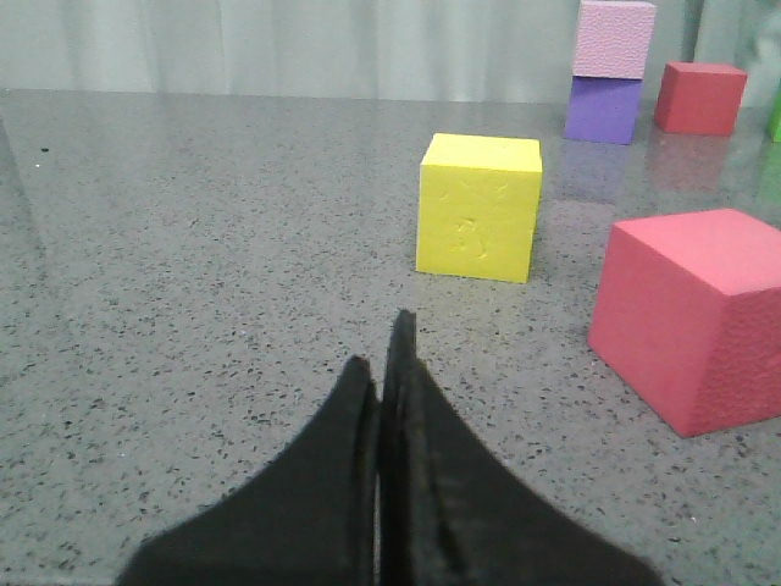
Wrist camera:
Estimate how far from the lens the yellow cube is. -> 29.7 cm from the camera.
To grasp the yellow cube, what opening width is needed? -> The yellow cube: about 5.9 cm.
